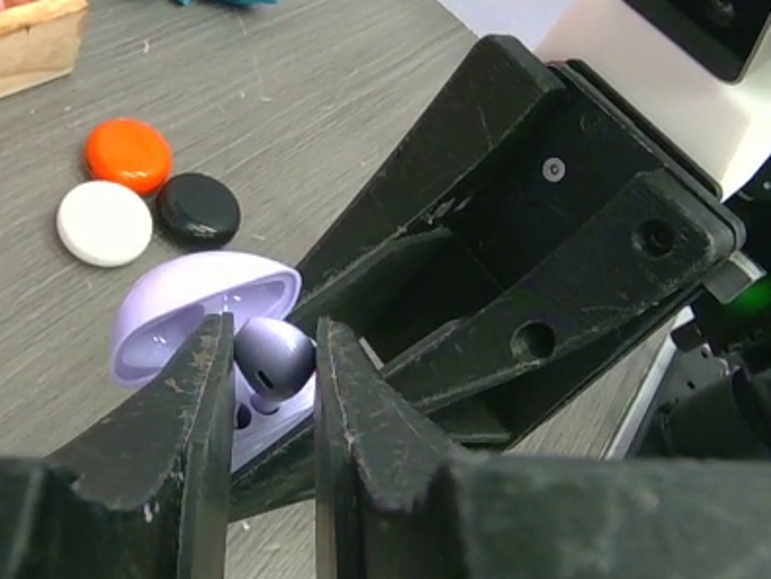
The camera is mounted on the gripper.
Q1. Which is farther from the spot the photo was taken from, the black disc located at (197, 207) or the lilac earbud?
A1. black disc

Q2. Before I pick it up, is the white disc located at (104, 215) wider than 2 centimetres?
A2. yep

